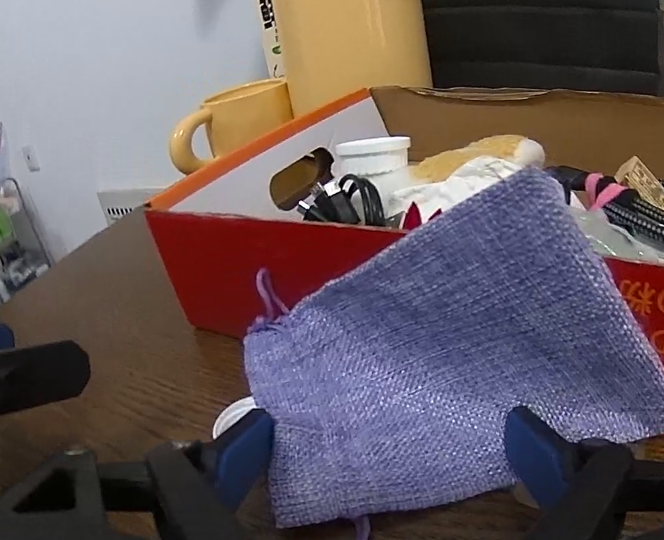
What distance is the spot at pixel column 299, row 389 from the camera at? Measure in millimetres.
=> 169 millimetres
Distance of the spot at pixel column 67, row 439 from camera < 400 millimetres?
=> Yes
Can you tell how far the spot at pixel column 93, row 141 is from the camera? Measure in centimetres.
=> 111.9 centimetres
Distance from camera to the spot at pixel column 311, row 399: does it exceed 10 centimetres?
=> Yes
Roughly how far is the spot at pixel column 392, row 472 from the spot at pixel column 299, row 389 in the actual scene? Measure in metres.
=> 0.045 metres
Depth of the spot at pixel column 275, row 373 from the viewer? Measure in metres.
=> 0.177 metres
